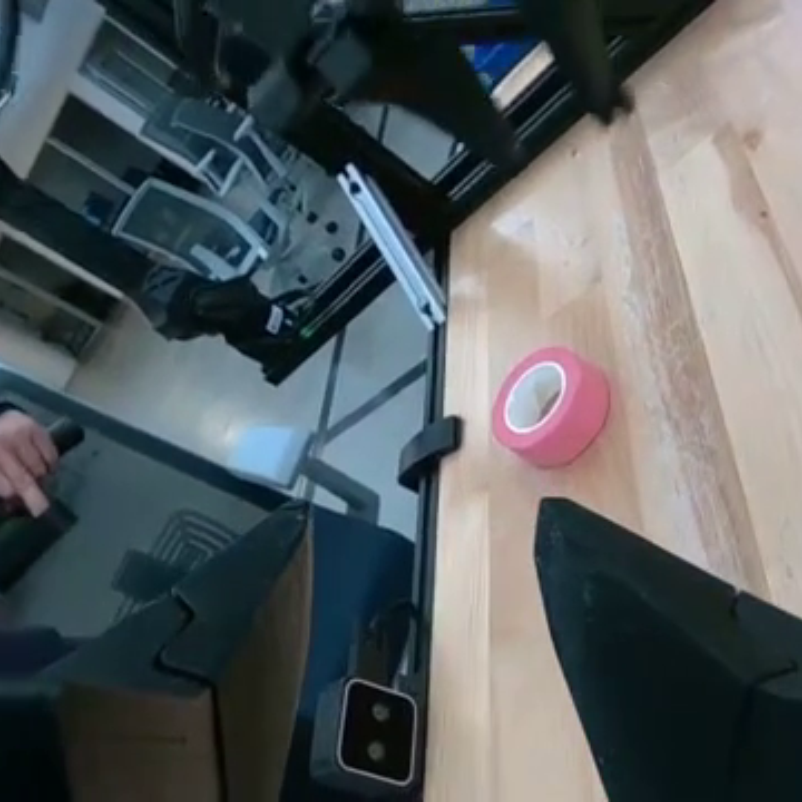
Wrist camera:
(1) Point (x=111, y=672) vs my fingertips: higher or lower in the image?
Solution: Point (x=111, y=672) is lower in the image.
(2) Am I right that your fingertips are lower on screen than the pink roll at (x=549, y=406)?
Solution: Yes.
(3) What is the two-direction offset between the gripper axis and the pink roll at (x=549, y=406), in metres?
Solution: Move 0.094 metres right and 0.079 metres down.
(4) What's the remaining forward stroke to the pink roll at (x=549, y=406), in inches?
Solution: Approximately 10.3 inches.
